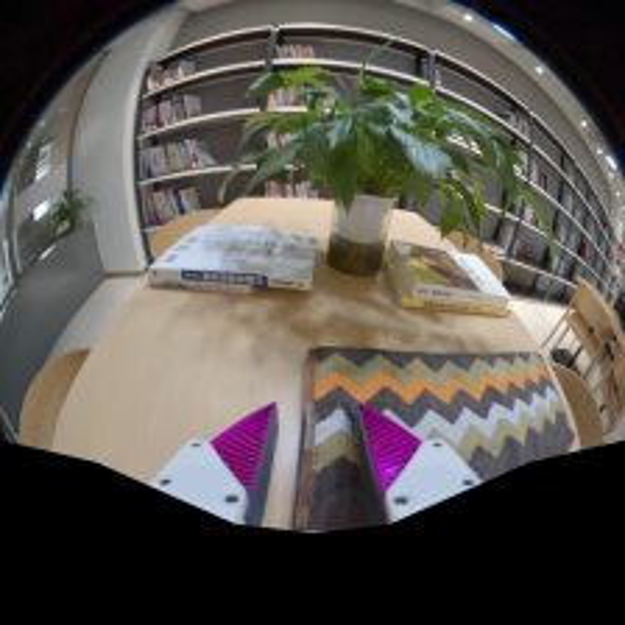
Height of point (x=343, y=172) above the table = 171 mm
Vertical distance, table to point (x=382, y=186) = 148 mm
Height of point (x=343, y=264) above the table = 17 mm
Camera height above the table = 191 mm
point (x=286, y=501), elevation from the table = 0 mm
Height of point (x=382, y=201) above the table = 127 mm
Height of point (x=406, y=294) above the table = 17 mm
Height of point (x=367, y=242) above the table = 59 mm
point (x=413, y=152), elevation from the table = 203 mm
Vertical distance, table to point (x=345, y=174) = 168 mm
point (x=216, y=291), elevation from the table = 0 mm
